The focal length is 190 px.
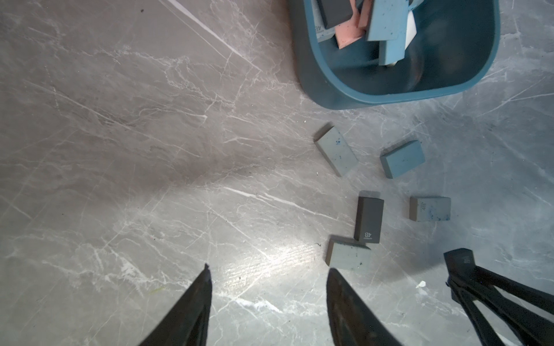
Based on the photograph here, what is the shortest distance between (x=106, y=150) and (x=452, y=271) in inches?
13.63

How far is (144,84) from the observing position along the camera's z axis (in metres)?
0.177

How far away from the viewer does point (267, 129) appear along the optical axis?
0.642 ft

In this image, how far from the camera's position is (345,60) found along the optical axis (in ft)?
0.665

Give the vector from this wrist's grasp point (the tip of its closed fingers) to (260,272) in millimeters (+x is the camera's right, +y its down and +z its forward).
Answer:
(-11, 48, 103)

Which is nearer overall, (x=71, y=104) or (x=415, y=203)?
(x=71, y=104)

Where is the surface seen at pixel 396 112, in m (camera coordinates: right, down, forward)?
(0.142, -0.060, 0.218)

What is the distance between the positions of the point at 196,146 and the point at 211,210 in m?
0.059

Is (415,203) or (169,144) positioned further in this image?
(415,203)

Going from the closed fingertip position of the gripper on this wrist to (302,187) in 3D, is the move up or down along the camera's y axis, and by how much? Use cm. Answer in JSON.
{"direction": "up", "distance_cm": 3.3}

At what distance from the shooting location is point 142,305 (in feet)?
0.597

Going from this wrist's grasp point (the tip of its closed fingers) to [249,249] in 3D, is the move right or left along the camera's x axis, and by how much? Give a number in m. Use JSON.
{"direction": "left", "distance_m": 0.022}

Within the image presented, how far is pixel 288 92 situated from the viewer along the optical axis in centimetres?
19.8

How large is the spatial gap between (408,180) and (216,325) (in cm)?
25.2

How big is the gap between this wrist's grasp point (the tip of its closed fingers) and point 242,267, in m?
0.112

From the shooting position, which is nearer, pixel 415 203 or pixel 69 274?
pixel 69 274

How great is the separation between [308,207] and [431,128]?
0.560ft

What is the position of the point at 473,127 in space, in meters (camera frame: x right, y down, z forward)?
(0.246, -0.048, 0.235)

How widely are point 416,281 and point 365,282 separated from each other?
0.067 metres

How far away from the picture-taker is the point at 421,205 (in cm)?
21.5

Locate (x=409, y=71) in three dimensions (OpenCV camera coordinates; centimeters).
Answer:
(15.1, -10.1, 21.2)

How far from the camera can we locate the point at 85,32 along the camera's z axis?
169mm

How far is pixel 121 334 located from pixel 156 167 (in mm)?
150

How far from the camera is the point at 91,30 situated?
0.170 m

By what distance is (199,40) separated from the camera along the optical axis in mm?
184
